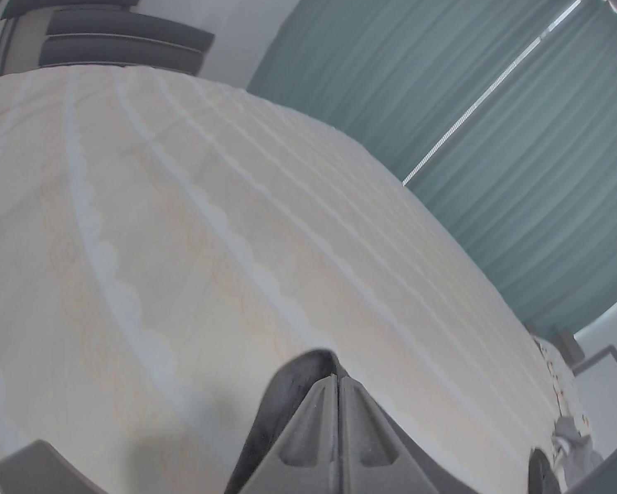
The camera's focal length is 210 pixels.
The point at <200, 434> and the point at <428, 442>: which is further from the camera? Answer: The point at <428, 442>
Out of the point at <382, 76> and the point at <313, 193>, which one is the farther away? Answer: The point at <382, 76>
Find the depth of the point at <502, 217>. Use mm. No need to be exact. Don't use digits. Answer: Nine hundred ninety-eight millimetres
Which is further into the scene, the point at <289, 230> or the point at <169, 247>? Answer: The point at <289, 230>
How much distance lies between the point at <428, 442> and the point at <200, 434>, point to point (mm)? No need to be exact. Don't use digits. Answer: One hundred forty-nine millimetres
